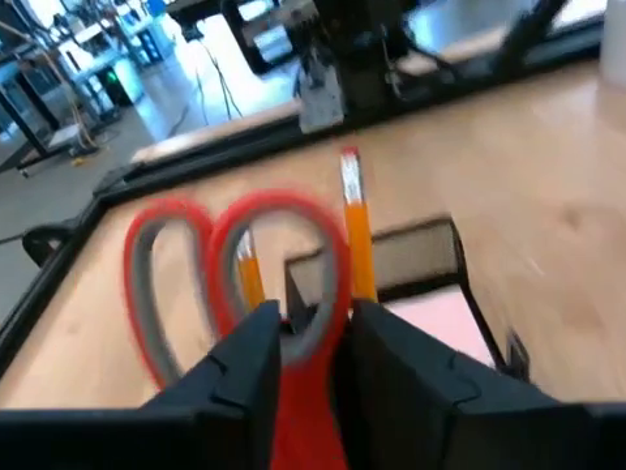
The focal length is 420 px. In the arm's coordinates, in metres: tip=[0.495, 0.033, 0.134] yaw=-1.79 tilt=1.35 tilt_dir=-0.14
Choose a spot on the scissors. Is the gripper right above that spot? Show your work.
Scissors: at (305, 428)
Spot straight below the gripper: (327, 350)
Error right in the image ≈ -0.012 m
Error up in the image ≈ -0.010 m
Image right, in the arm's axes = (cos(yaw), sin(yaw)) = (cos(-1.79), sin(-1.79)) = (-0.217, -0.976)
Image up, in the arm's axes = (-sin(yaw), cos(yaw)) = (0.976, -0.217)
Move = error right × image right + error up × image up = -0.012 × (-0.217, -0.976) + (-0.010) × (0.976, -0.217) = (-0.007, 0.014) m
Goal = tip + move = (0.495, 0.033) + (-0.007, 0.014) = (0.488, 0.047) m
Length of the move = √((-0.007)² + 0.014²) = 0.016 m
Lined up (within 0.02 m)? 0.016 < 0.02, so yes
